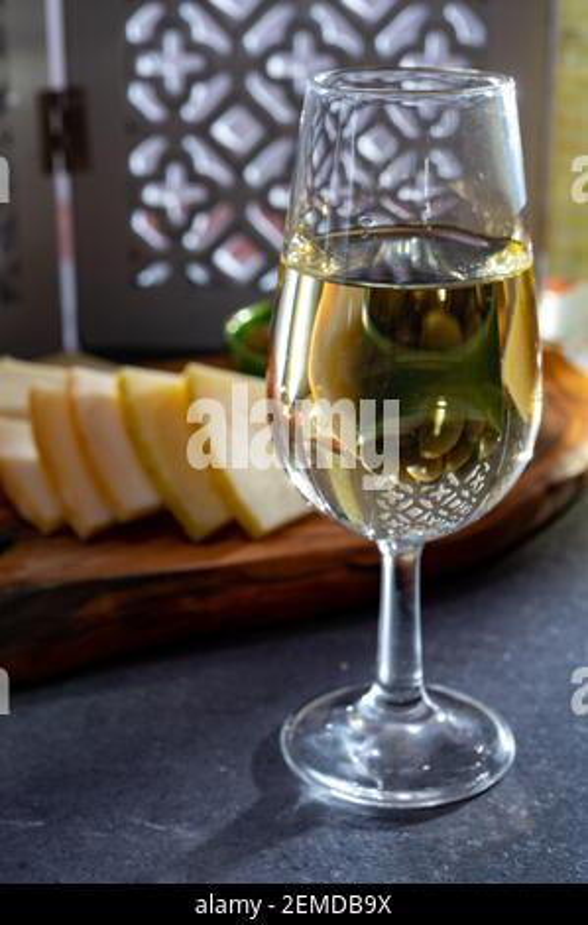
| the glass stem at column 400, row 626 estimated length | 4 centimeters. |
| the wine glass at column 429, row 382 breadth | 6 centimeters. |
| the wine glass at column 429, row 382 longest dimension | 16 centimeters. |
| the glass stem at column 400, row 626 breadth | 1 centimeter. |
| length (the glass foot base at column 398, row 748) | 5 centimeters. |
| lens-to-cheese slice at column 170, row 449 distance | 64 centimeters. |
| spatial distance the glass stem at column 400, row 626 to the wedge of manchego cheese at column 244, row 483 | 9 centimeters. |
